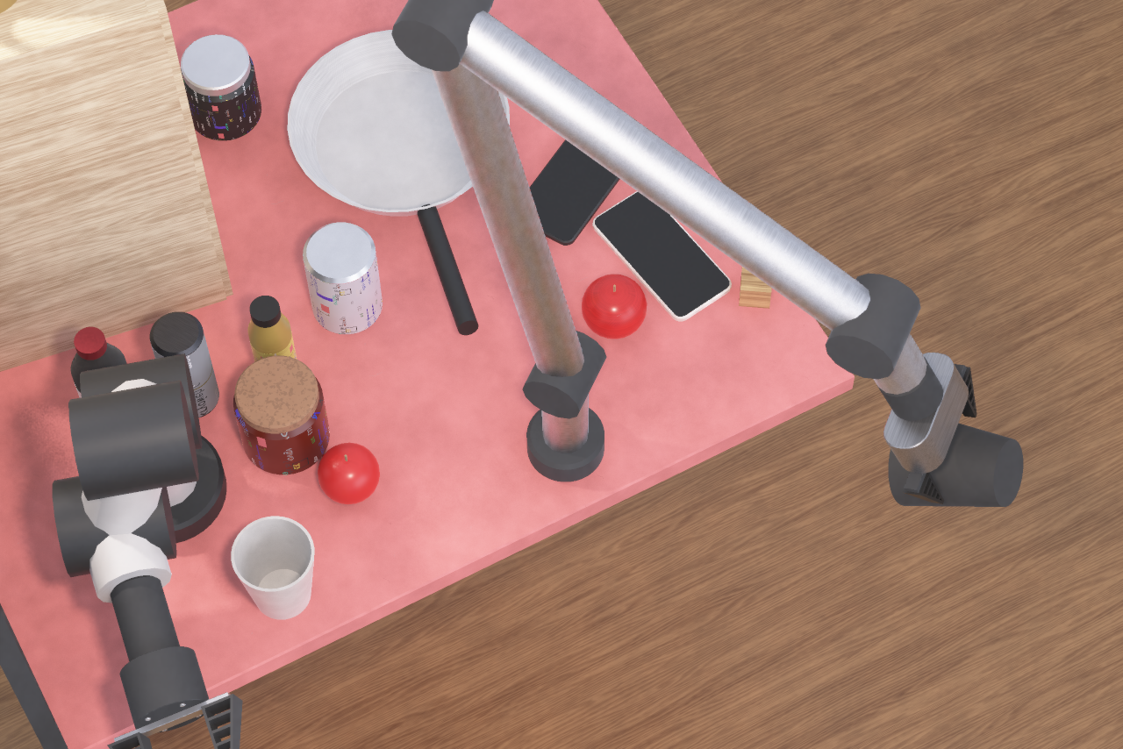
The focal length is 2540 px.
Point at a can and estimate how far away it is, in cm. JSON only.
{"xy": [343, 278], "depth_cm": 256.6}
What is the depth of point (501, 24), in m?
2.029
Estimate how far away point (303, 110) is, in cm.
276.4
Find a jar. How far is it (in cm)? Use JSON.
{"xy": [220, 87], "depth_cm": 269.8}
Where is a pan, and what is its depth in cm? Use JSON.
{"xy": [384, 145], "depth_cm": 277.2}
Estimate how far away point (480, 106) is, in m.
2.092
